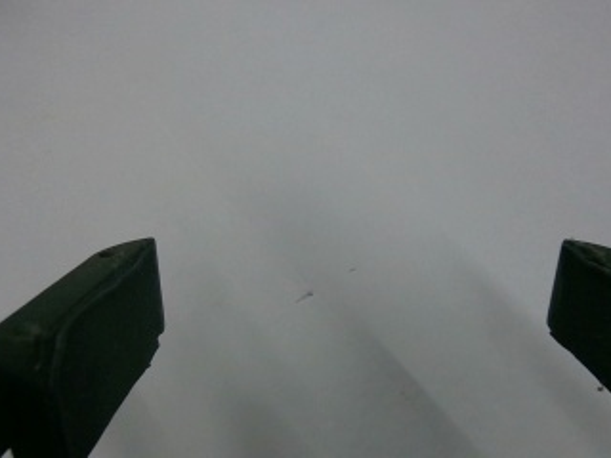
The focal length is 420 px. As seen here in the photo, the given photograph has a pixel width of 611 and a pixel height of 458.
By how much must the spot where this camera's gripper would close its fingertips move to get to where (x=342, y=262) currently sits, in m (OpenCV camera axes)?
(0.000, 0.005, 0.033)

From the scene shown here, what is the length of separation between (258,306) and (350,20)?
168mm

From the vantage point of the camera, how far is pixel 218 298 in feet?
0.442

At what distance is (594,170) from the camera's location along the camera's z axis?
0.177 m

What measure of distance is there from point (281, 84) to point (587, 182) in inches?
5.55

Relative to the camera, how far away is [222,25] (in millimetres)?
211

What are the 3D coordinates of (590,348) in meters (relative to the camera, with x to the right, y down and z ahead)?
(0.056, 0.023, 0.079)

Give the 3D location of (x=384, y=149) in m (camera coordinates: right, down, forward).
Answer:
(0.034, -0.033, 0.174)

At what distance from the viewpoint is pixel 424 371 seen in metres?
0.127

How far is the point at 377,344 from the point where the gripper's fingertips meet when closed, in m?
0.037

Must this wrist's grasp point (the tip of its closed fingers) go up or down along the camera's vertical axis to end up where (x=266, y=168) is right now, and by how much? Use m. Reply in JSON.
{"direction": "up", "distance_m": 0.030}

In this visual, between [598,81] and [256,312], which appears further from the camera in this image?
[598,81]

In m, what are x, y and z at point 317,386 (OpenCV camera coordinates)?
(0.004, 0.047, 0.122)

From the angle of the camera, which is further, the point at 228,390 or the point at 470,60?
the point at 470,60

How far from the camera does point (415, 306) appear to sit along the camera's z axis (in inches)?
5.43

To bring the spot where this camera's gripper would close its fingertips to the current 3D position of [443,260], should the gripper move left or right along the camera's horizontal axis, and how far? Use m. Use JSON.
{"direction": "right", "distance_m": 0.037}

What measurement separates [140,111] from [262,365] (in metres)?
0.117

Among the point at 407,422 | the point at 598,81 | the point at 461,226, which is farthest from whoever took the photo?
the point at 598,81

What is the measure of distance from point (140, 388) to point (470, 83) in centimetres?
19.3

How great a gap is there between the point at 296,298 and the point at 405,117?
0.329ft

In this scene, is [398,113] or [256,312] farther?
[398,113]

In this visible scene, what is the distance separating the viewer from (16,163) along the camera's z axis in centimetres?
15.7

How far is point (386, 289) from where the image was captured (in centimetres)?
14.0

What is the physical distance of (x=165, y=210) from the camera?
15.1 centimetres

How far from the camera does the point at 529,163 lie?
6.94 inches

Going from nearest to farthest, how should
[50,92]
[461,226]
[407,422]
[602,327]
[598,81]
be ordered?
[602,327], [407,422], [461,226], [50,92], [598,81]

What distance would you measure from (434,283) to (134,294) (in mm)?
101
